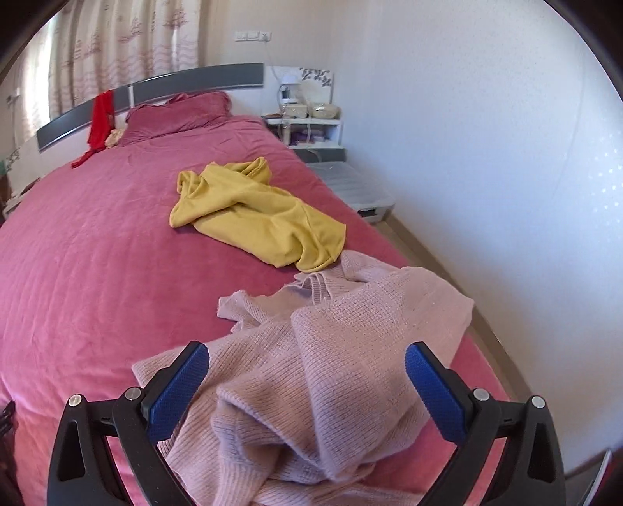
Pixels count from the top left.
How far does the camera sit from the spot at (326, 148) (cm)? Return JSON.
=> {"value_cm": 156}
The spot at (263, 292) — depth (cm)? Return JSON.
=> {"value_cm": 31}
Does the spot at (292, 183) sit beyond the 24cm mark from the camera? Return JSON.
=> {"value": true}
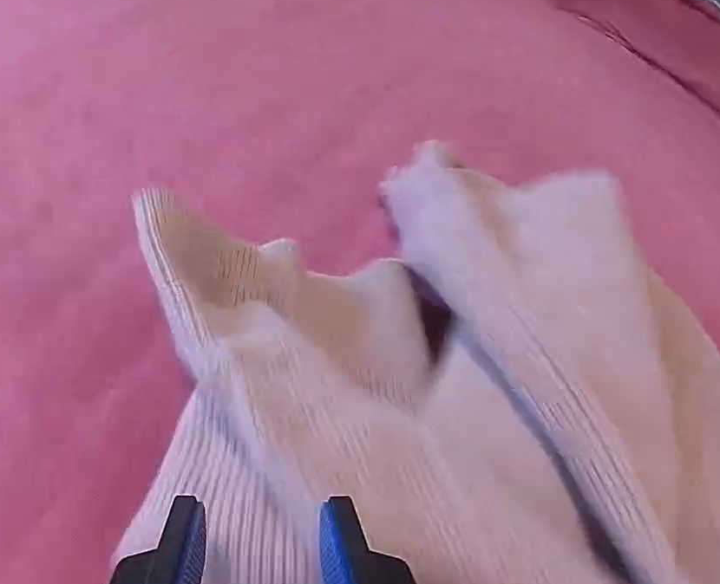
How far does the camera sit from the spot at (54, 533) (cm)? Return JSON.
=> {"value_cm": 22}
The spot at (385, 0) — depth (cm)? Return JSON.
=> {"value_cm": 78}
Does the spot at (66, 422) sit beyond the 10cm mark from the camera? Return JSON.
=> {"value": true}
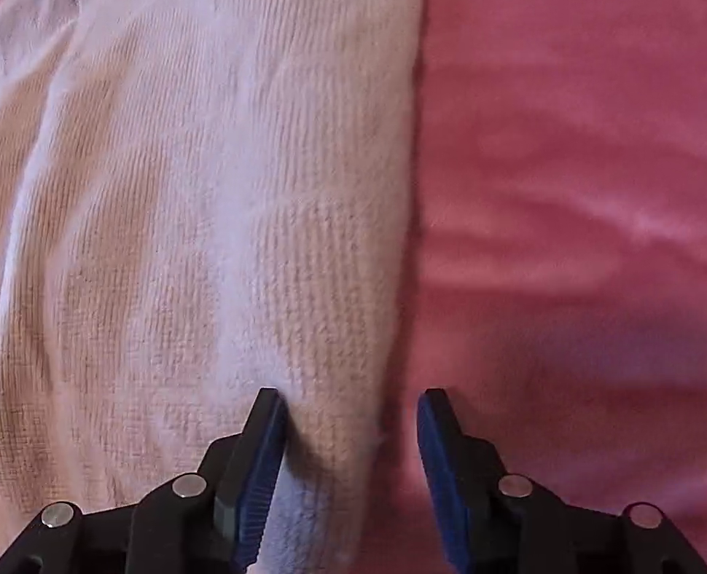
How far does the camera sit from the spot at (282, 176) (cm)? Return JSON.
=> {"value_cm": 12}
The spot at (334, 124) — depth (cm)? Return JSON.
=> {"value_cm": 12}
Does the spot at (305, 527) sit beyond the 6cm mark from the camera? Return JSON.
=> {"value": true}
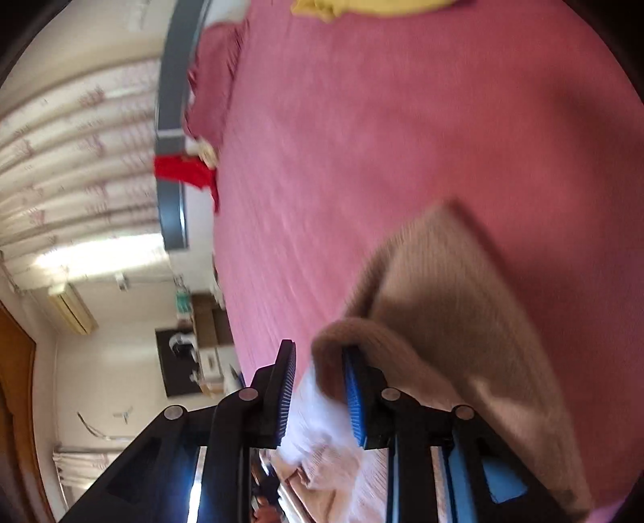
How far does the camera sit from the spot at (112, 177) (cm)? Return JSON.
=> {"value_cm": 114}
The spot at (214, 185) — depth (cm)? Return JSON.
=> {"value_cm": 135}
Does the spot at (269, 410) sit beyond the 3.1cm mark from the camera? Return JSON.
=> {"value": true}
